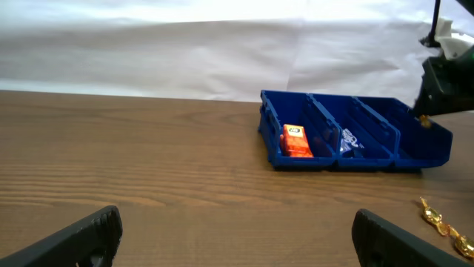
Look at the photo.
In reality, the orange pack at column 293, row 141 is 4.3 centimetres wide.
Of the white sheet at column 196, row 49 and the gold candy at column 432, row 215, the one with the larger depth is the white sheet.
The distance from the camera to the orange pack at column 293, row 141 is 39.6 centimetres.
